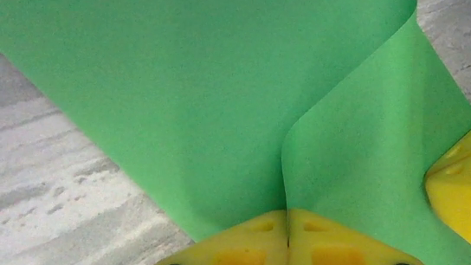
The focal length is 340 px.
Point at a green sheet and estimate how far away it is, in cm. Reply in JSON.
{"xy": [185, 22], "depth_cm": 8.9}
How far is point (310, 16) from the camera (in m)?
0.10
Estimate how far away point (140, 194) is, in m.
0.09
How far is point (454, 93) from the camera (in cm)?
12.2
